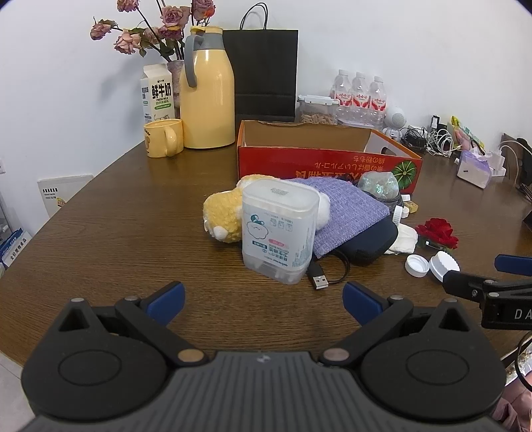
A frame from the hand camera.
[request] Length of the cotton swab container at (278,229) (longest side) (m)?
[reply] I'd say 0.093 m.
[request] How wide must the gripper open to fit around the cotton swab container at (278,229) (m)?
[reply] About 0.065 m across.
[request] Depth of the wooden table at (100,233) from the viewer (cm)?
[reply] About 28.8 cm.
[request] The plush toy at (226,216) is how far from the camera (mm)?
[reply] I'd estimate 249 mm.
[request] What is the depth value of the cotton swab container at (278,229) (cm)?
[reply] It's about 20.4 cm away.
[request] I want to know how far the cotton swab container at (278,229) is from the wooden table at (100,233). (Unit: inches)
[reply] 9.9 in
